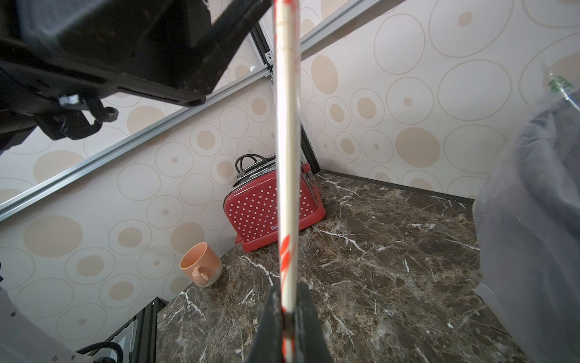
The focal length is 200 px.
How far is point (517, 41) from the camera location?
0.292 m

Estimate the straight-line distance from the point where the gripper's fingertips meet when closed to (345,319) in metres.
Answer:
0.339

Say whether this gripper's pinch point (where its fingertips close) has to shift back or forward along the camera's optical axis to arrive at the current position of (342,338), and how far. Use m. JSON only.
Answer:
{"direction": "forward", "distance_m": 0.247}

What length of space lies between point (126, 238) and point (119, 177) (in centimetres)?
17.5

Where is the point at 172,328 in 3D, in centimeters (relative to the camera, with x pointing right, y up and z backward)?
(-30.8, -36.3, -53.3)

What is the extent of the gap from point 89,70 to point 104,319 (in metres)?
0.838

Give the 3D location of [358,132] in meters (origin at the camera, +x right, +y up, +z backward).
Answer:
(0.213, 0.137, -0.621)

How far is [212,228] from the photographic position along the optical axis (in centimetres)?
73.5

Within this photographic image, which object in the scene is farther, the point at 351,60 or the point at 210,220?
the point at 210,220

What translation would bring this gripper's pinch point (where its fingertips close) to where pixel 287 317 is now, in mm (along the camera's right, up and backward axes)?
(-1, 2, 19)

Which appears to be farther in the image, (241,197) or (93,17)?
(241,197)

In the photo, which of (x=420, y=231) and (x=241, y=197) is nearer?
(x=420, y=231)

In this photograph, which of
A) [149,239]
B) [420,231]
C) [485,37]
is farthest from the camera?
[149,239]

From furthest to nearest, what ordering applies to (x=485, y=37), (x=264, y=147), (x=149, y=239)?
(x=264, y=147) > (x=149, y=239) > (x=485, y=37)

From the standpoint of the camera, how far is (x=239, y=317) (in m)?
0.468

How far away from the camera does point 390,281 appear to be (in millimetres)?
378

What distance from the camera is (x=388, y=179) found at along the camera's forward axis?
0.629 metres

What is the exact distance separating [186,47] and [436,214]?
524mm

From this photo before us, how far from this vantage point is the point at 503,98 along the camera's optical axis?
337 mm

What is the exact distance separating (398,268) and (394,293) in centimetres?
4.8

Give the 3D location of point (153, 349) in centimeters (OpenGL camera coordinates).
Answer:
(-33.9, -39.4, -50.7)

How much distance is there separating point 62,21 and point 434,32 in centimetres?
48.0

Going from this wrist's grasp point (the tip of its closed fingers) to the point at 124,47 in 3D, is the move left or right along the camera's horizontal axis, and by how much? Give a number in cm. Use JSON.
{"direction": "left", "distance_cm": 6.2}

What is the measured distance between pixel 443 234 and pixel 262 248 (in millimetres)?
456

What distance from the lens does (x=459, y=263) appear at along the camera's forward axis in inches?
13.77

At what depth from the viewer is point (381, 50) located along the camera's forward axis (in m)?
0.439

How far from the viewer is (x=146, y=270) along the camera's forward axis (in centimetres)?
64.7
